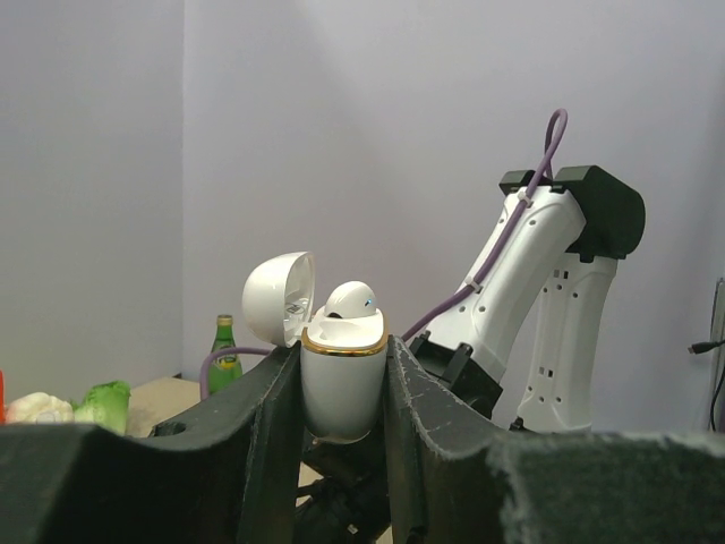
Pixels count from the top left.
Operator: Can I get the width of the seated earbud at 351,300?
Robot: 1.5 centimetres
Operator: Depth to the seated earbud at 351,300, please.
Robot: 13.7 centimetres
Operator: Camera-to-charging case at 343,351 range?
Robot: 11.2 centimetres
